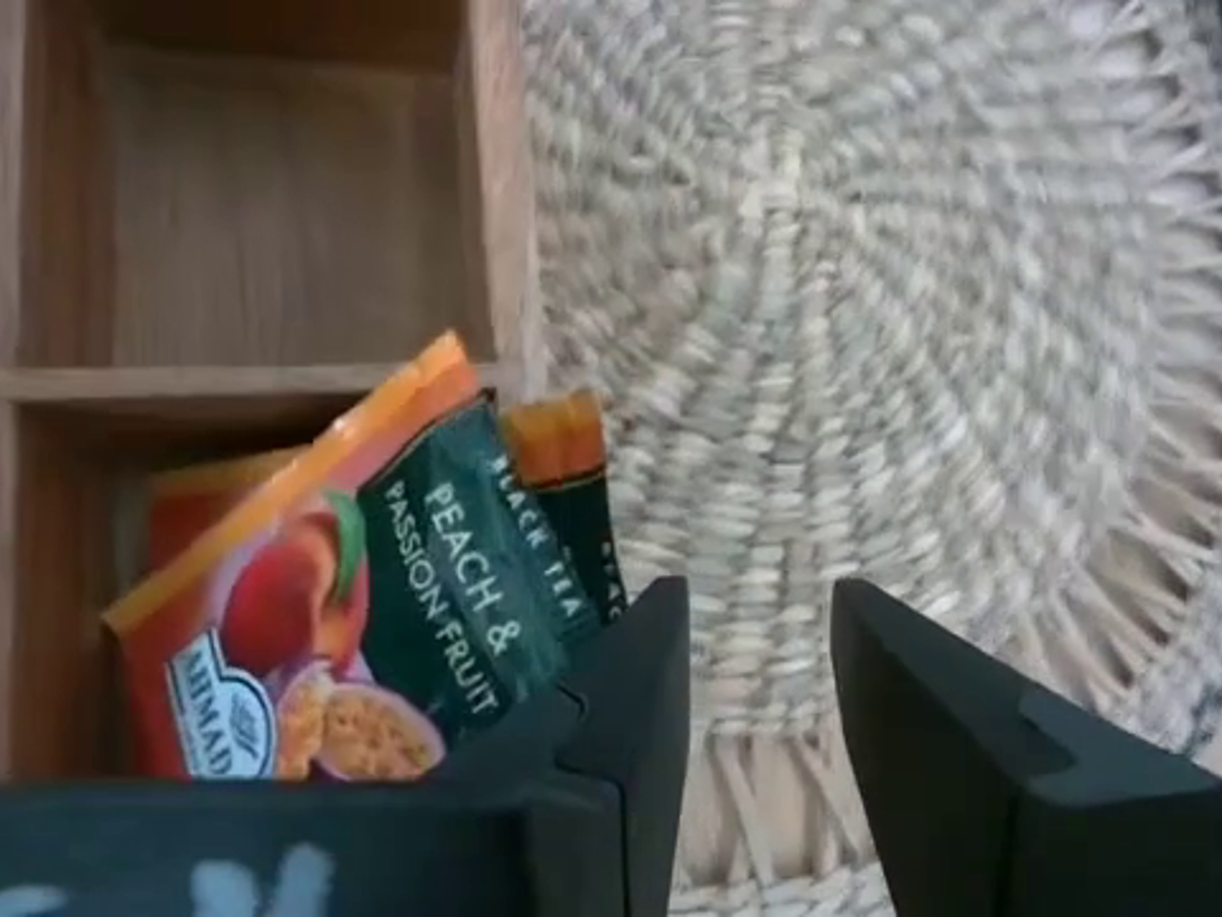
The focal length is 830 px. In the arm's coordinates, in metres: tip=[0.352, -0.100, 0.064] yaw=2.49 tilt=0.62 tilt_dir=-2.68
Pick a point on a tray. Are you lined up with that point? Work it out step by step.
Tray: at (250, 205)
Where the gripper would land, going straight down: (626, 611)
Gap right in the picture ~ -0.078 m
Gap up in the picture ~ 0.076 m
Picture right, in the arm's axes = (cos(yaw), sin(yaw)) = (cos(2.49), sin(2.49)) = (-0.795, 0.606)
Picture up, in the arm's axes = (-sin(yaw), cos(yaw)) = (-0.606, -0.795)
Move = gap right * picture right + gap up * picture up = -0.078 * (-0.795, 0.606) + 0.076 * (-0.606, -0.795) = (0.016, -0.108) m
Target = tip + move = (0.352, -0.100) + (0.016, -0.108) = (0.368, -0.208) m
Length of the move = sqrt(0.016**2 + (-0.108)**2) = 0.109 m
Lined up (within 0.02 m)? 0.109 >= 0.02, so no
